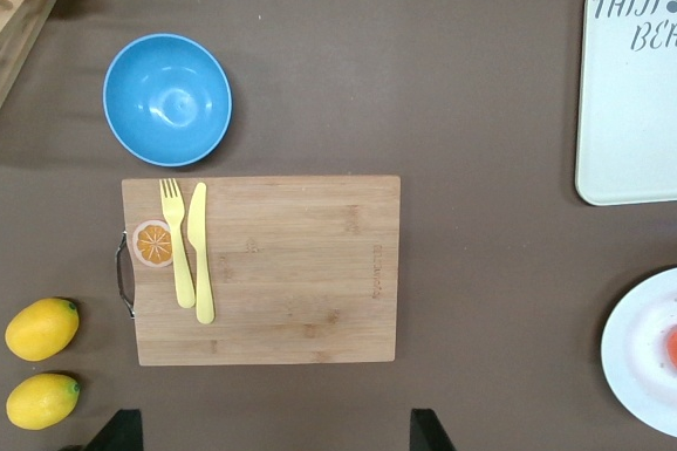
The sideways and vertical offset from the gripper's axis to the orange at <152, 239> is 17 centimetres to the left and 4 centimetres up.
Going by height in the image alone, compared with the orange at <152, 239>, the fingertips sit lower.
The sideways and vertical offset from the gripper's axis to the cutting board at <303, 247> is 1 centimetre to the right and 3 centimetres up.
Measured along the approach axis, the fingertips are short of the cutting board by 39 centimetres.
